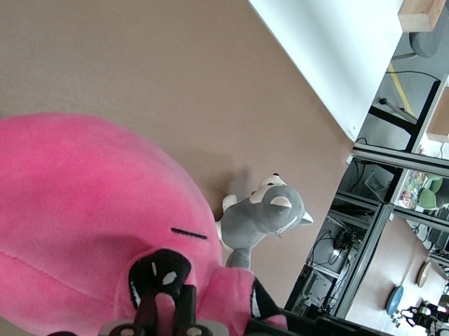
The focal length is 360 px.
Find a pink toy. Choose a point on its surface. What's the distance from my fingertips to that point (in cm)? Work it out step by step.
Where the fingertips would meet: at (169, 320), depth ~ 16.4 cm
Pink toy: at (60, 214), depth ~ 17.0 cm
Ahead = object depth - fingertip depth = 17.0 - 16.4 = 0.6 cm
Right of the fingertips ~ -5.2 cm
Down from the fingertips ~ -4.8 cm
Total distance = sqrt(ahead**2 + right**2 + down**2) = sqrt(0.6**2 + (-5.2)**2 + (-4.8)**2) = 7.1 cm
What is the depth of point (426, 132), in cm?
175.2
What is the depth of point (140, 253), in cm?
16.7
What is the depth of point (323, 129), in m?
1.05
